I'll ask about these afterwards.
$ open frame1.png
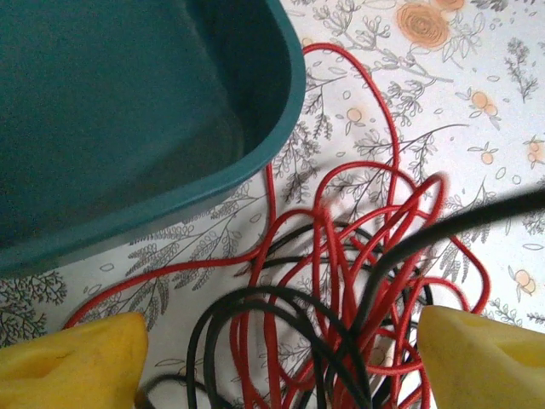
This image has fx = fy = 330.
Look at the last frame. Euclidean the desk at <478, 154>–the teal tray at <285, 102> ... 15.3 centimetres
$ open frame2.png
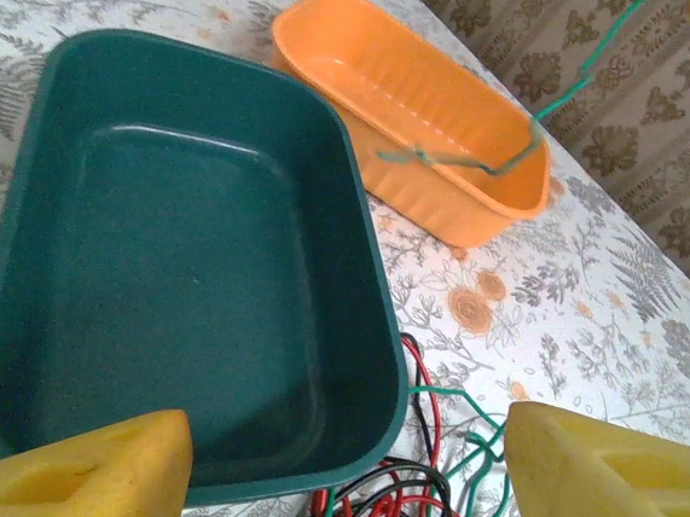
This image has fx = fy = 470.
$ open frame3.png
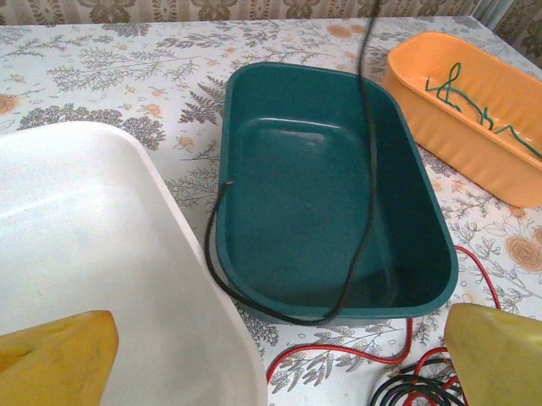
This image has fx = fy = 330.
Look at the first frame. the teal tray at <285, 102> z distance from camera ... 11.2 centimetres
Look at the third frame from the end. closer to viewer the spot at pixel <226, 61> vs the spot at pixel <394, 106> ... The spot at pixel <226, 61>
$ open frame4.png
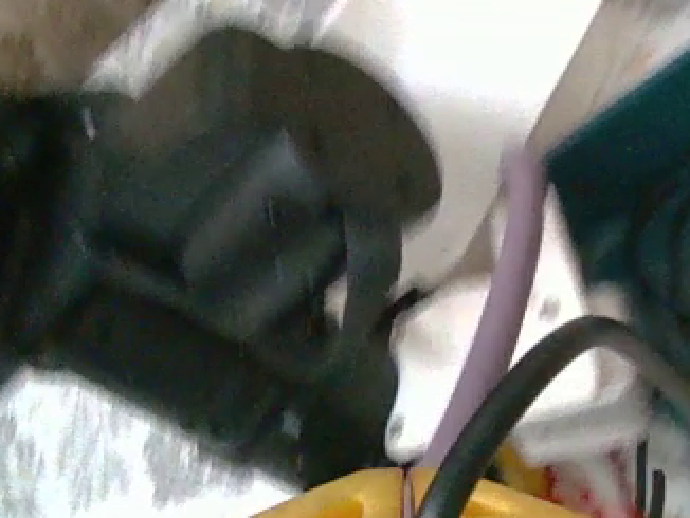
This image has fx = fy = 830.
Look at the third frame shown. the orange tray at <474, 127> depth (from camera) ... 31.9 centimetres
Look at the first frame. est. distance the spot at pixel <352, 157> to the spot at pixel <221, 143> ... 7.2 centimetres
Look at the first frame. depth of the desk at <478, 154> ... 20.4 centimetres
